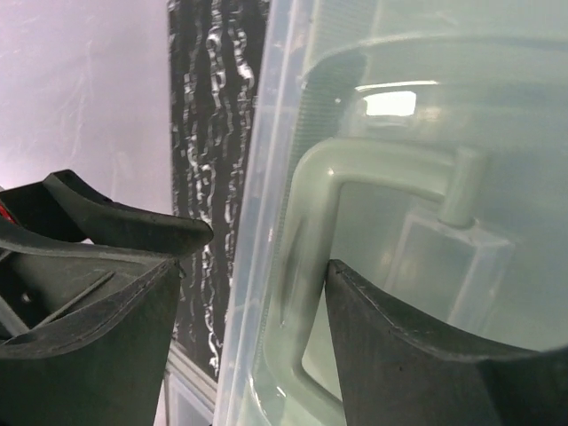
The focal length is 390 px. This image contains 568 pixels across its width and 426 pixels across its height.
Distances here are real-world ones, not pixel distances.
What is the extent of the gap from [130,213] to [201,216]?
338 millimetres

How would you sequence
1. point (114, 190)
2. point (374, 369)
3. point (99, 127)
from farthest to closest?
point (114, 190) → point (99, 127) → point (374, 369)

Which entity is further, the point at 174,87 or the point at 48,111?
the point at 174,87

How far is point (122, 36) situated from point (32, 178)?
0.239 m

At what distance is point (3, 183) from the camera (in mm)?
477

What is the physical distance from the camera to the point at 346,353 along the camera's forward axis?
0.114 meters

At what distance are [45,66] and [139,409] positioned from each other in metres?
0.533

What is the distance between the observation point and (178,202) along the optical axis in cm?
62.1

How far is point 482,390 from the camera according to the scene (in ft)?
0.166

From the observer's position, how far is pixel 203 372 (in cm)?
64.9

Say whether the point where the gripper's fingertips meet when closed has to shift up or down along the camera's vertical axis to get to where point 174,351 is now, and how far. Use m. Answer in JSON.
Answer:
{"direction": "down", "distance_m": 0.243}

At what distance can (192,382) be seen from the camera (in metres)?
0.681

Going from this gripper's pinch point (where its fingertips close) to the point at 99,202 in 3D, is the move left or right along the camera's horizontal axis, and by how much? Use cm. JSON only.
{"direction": "left", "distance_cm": 10.4}

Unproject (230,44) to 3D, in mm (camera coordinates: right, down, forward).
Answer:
(-68, -210, 477)

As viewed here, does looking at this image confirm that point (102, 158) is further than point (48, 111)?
Yes

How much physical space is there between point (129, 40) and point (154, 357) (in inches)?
22.05

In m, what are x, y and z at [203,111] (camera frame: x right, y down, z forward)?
(-0.114, -0.143, 0.536)

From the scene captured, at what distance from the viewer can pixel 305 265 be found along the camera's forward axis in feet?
0.488

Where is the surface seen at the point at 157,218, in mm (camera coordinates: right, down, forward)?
(-82, 4, 244)

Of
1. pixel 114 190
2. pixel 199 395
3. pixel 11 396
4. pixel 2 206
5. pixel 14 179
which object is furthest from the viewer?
pixel 199 395

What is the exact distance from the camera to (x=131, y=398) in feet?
0.293

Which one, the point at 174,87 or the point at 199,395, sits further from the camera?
the point at 199,395

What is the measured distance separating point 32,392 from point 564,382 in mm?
64

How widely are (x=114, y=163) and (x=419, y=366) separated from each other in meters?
0.595

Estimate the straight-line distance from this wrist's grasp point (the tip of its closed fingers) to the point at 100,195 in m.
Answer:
0.155

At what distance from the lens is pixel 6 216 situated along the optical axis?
8.28 inches

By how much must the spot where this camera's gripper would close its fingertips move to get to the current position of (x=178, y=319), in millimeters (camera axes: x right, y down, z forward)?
(-172, 173, 535)
